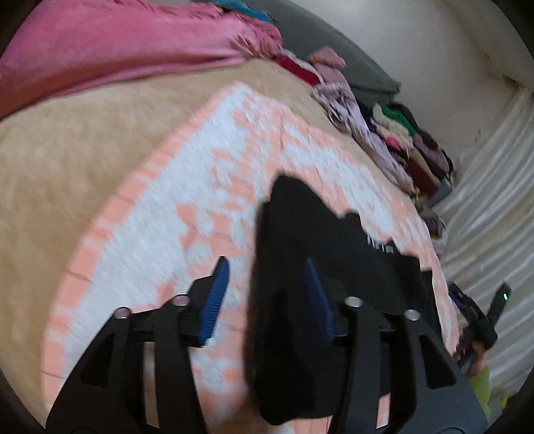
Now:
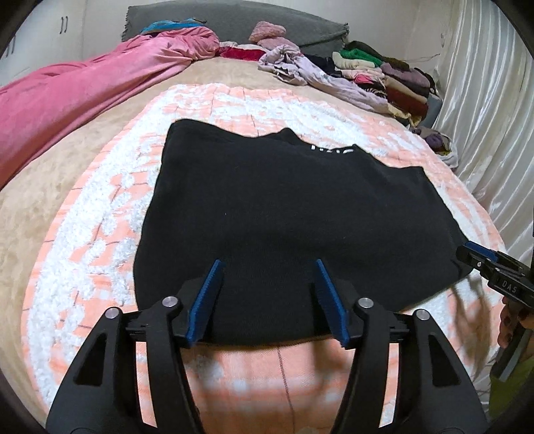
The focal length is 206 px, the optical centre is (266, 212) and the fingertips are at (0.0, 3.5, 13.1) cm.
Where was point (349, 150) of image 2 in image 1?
[390, 249]
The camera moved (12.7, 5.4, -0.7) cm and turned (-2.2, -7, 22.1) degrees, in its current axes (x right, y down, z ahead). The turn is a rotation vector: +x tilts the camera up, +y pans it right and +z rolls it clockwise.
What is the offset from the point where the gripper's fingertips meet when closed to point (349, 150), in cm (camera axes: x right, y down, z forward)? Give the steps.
In image 1: (390, 249)
Lens distortion: too large to triangulate
Depth by eye ~ 28.2 cm
Right of the camera ~ 12.5 cm
Down from the camera ~ -9.3 cm
From the fingertips = (right, down, depth) - fingertips = (12.5, -9.3, 28.2) - (0.0, 3.5, 13.1) = (12.5, -12.8, 15.1) cm
If I closed now, would that point be between the fingertips? no
